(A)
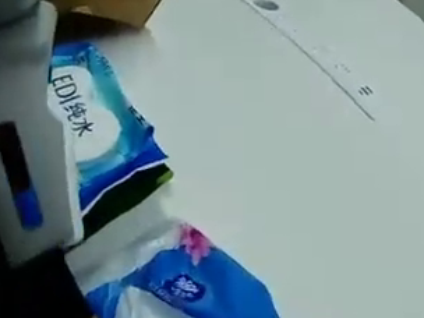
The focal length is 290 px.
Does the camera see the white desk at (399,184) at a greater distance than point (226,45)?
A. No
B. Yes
A.
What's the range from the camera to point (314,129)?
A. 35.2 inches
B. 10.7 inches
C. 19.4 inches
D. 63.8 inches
B.
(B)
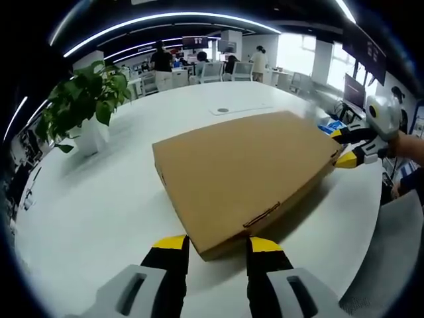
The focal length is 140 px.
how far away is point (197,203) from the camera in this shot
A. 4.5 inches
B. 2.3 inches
A.
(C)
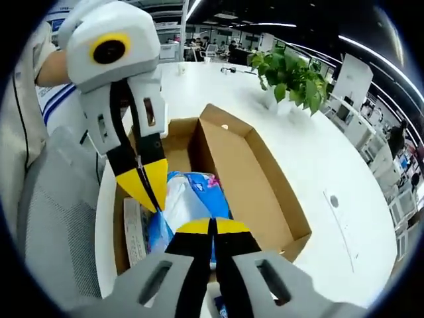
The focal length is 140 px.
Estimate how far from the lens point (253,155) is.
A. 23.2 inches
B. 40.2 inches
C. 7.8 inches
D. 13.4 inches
D.
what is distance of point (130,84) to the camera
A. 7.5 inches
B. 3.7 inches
B.
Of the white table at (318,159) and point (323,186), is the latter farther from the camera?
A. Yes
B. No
B.
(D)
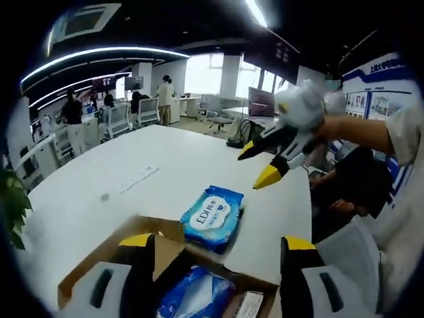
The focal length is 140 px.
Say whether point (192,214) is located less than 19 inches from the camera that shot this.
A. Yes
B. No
A.
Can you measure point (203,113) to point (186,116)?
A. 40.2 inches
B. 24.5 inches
B.
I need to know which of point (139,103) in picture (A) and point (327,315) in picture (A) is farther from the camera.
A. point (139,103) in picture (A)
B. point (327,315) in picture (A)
A.
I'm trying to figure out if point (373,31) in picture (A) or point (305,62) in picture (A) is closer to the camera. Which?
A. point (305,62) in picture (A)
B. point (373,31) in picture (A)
A.
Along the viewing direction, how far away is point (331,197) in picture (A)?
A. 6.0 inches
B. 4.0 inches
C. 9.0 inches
C.
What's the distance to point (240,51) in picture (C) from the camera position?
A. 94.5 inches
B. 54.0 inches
A.
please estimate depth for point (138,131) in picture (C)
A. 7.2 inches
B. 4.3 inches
B.
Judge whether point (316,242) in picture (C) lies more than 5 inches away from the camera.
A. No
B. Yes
B.
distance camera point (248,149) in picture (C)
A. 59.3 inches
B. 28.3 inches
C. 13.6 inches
C.
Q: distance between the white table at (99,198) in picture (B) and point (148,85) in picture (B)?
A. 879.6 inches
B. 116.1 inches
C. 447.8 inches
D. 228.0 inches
B.
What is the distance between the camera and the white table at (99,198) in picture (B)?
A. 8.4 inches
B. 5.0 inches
A.
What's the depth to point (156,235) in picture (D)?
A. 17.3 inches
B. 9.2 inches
B.
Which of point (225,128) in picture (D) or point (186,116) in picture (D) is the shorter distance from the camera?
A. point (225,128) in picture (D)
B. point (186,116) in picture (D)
A.
